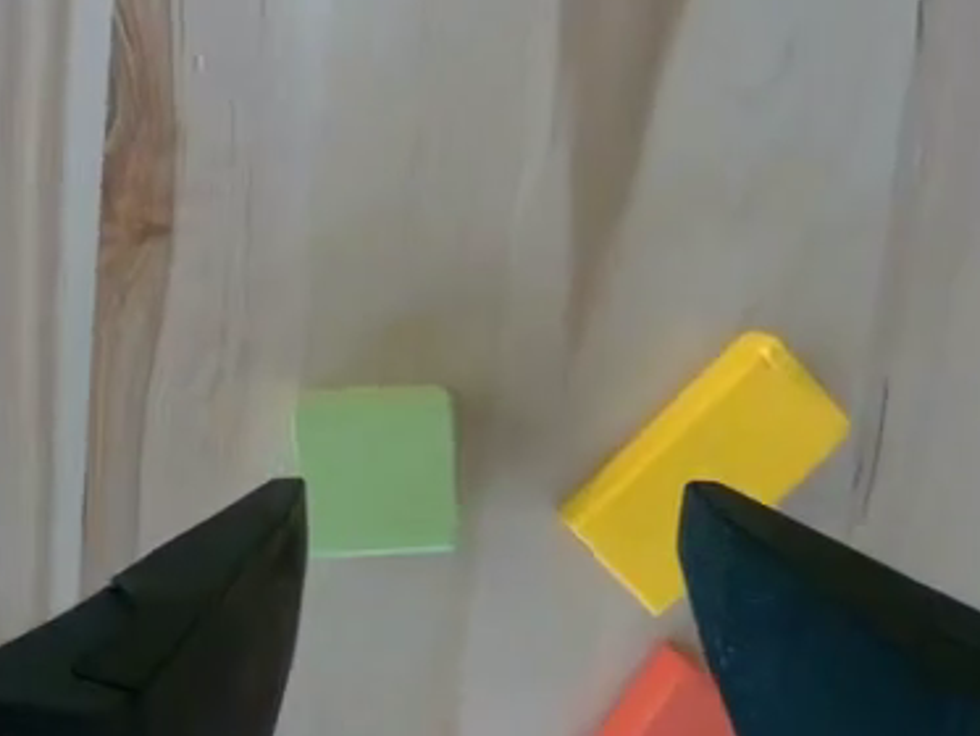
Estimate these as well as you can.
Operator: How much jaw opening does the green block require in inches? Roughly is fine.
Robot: 1 inch
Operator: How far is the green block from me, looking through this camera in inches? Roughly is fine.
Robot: 7 inches
